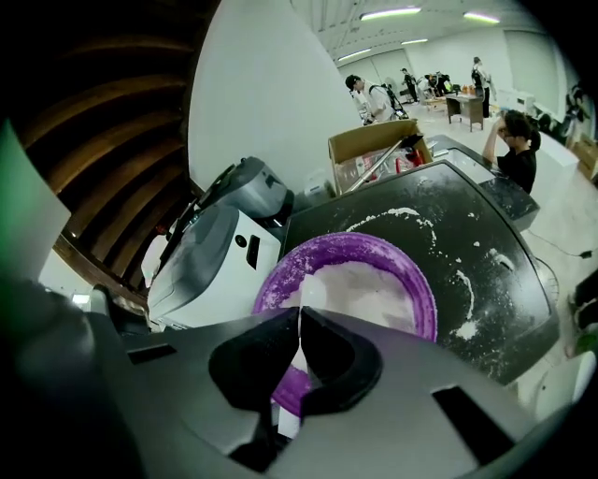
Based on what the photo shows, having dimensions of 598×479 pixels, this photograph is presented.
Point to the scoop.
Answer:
[301,356]

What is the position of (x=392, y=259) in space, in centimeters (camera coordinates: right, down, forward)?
(8.1, 1.9, 11.1)

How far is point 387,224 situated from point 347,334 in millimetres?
308

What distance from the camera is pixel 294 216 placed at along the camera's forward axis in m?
0.541

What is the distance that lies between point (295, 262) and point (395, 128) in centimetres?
96.3

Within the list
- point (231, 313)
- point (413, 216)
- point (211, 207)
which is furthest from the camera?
point (211, 207)

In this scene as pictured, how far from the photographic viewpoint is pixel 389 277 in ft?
0.434

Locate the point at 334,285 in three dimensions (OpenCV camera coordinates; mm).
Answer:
(42, 62, 176)

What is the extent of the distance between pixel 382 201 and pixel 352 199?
96 millimetres

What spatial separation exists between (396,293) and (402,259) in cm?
4.7

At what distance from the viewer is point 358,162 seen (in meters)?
0.770

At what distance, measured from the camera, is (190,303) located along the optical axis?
0.319m

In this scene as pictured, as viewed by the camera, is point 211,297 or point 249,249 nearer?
point 211,297

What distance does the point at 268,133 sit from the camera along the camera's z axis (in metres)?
1.037

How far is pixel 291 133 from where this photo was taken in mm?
1048

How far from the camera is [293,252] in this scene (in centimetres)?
16.8

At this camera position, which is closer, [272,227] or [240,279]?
[240,279]

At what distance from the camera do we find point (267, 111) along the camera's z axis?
2.950 ft
